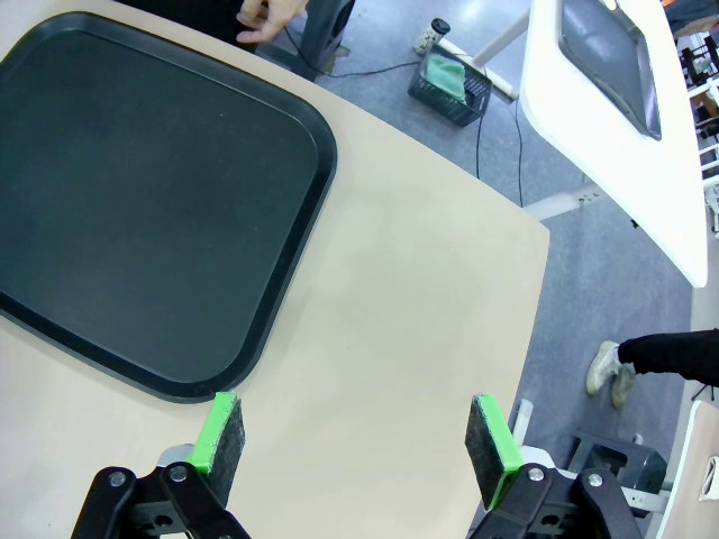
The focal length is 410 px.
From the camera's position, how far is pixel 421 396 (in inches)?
13.68

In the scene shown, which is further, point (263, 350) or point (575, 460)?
point (575, 460)

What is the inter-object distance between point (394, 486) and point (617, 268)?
199.7 cm

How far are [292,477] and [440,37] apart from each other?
157.2 cm

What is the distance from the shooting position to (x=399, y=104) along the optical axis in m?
1.433

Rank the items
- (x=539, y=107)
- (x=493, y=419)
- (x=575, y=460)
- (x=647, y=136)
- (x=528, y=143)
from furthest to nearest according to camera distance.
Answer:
(x=528, y=143) > (x=575, y=460) > (x=647, y=136) > (x=539, y=107) > (x=493, y=419)

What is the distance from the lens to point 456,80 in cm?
143.3

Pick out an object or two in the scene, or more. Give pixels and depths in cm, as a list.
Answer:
- tray (136, 201): 27.7 cm

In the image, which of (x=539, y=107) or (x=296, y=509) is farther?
(x=539, y=107)

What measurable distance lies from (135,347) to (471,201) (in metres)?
0.336

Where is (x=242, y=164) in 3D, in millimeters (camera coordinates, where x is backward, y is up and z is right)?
(-313, 94, -97)

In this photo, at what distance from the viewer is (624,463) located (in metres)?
1.261

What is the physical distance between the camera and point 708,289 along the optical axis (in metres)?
2.437

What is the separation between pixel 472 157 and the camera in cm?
152.9

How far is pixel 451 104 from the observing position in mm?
1444

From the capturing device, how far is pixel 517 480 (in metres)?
0.088

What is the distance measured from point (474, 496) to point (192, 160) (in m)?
0.407

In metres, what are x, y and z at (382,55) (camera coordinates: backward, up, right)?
(-1.435, 0.885, 0.086)
